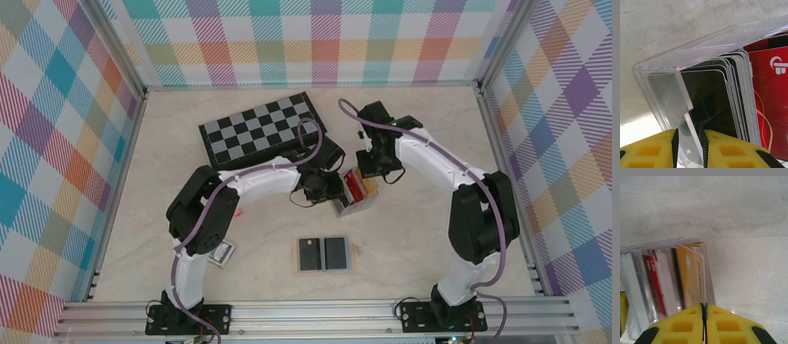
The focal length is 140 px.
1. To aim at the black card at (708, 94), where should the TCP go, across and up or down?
9 millimetres to the right and 37 millimetres up to line up with the black card at (708, 94).
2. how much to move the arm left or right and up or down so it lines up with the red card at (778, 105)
53 millimetres to the right and 26 millimetres up, then it's aligned.
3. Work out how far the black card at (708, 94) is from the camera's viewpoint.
Depth: 69 millimetres.
